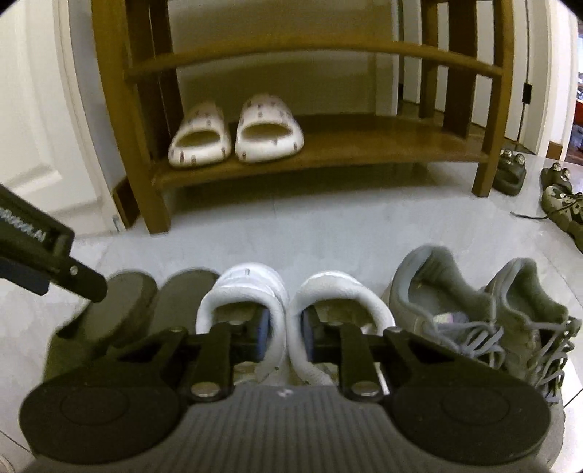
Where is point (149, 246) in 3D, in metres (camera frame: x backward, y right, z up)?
(-0.418, -0.227, -0.001)

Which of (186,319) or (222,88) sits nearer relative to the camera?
(186,319)

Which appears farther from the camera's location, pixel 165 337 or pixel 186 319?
pixel 186 319

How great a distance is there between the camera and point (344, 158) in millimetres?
397

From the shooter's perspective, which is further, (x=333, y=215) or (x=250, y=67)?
(x=250, y=67)

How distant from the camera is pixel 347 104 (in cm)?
66.8

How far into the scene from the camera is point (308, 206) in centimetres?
47.5

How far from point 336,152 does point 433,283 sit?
0.255 m

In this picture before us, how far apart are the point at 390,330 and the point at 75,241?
23.81 inches

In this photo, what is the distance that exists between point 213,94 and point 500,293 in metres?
0.711

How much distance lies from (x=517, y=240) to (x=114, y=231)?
2.481 ft

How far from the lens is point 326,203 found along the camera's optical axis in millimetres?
477

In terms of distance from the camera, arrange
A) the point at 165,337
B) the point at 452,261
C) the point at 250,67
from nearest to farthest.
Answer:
1. the point at 165,337
2. the point at 452,261
3. the point at 250,67

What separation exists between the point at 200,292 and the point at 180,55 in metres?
0.303

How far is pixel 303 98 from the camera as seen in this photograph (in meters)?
0.648

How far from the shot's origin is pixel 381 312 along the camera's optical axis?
11.4 cm

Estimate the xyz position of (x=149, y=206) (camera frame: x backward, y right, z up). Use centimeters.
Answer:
(-40.5, -22.2, 6.4)

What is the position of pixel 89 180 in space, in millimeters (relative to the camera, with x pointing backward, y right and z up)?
(-371, -337, 111)

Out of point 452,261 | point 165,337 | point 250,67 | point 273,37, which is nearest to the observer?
point 165,337

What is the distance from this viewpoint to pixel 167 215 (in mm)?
443

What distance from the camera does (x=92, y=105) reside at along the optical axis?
0.329 metres

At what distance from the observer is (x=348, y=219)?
437 millimetres

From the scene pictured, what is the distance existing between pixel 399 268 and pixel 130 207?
18.82 inches
